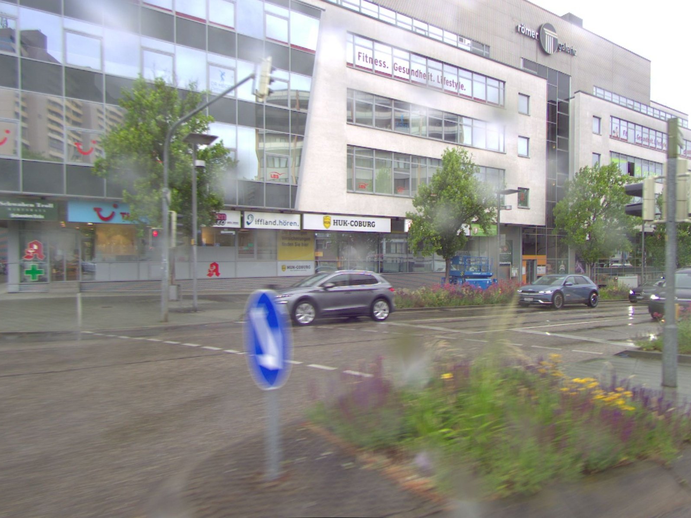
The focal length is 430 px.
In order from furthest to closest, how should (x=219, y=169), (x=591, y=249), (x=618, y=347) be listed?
(x=591, y=249), (x=219, y=169), (x=618, y=347)

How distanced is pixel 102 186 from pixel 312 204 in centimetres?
1137

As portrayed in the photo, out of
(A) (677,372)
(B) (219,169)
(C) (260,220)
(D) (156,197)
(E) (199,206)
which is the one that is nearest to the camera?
(A) (677,372)

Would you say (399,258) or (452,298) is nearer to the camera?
(452,298)

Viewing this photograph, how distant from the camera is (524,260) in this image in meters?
43.2

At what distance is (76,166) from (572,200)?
135 feet

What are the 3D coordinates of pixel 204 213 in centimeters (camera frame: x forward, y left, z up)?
(1915, 639, 196)

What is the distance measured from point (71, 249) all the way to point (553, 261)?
40.5m

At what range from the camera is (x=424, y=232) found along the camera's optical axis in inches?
1030

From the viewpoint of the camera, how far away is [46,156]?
18.8 metres

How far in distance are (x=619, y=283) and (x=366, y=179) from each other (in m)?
18.7

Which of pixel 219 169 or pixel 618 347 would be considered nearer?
pixel 618 347

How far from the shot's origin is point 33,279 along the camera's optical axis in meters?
20.3

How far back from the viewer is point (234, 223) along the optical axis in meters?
23.7

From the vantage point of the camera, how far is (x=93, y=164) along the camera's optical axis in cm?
1763

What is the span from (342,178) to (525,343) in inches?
787

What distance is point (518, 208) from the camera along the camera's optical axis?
37.1 metres

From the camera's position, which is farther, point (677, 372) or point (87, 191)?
point (87, 191)

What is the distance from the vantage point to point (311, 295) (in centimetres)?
244

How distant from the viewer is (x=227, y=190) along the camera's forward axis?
23.2 metres

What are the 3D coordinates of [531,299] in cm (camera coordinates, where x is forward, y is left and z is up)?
(2038, -887, -185)

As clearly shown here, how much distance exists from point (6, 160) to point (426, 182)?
22385mm

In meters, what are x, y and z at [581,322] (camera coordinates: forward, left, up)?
(12.78, -7.03, -1.83)
